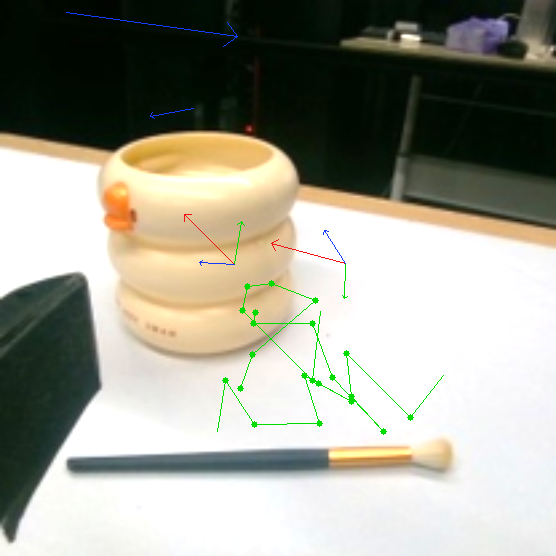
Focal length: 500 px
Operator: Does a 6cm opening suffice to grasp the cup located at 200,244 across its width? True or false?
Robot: false
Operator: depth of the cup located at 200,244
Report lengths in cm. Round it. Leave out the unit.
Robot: 23
